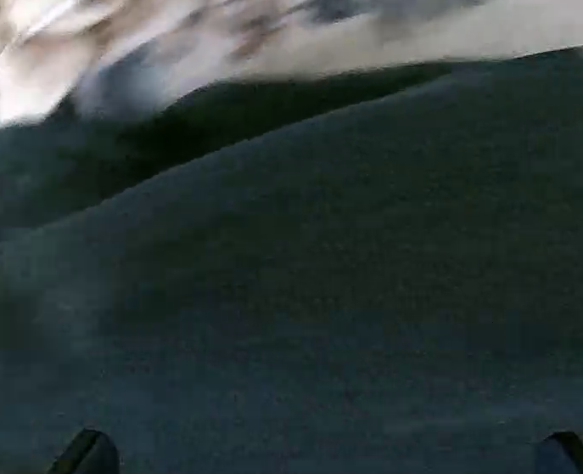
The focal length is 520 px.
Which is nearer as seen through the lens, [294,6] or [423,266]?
[423,266]

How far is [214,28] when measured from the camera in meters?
0.23

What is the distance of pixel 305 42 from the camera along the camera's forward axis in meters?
0.21

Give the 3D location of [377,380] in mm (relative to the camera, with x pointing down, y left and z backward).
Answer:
(45, -27, -157)

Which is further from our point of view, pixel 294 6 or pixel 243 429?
pixel 294 6

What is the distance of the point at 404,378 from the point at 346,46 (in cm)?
13.7

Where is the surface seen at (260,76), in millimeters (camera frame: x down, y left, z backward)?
(-69, 14, -217)

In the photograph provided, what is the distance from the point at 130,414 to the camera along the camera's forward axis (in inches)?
7.10

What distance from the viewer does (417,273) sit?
16.1cm

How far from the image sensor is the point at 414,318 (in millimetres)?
158

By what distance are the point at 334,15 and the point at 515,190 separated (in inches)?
4.46

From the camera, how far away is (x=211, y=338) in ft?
0.58

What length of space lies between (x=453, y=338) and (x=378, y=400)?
0.03 metres

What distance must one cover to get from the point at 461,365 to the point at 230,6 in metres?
0.19

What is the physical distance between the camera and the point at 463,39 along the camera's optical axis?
0.20m

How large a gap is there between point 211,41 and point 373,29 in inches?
2.96

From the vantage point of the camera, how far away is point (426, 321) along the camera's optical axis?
0.16m

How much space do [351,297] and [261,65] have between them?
0.372ft

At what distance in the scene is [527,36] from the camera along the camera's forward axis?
189 millimetres

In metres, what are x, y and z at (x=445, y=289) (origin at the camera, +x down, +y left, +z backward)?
(0.016, -0.048, -0.157)
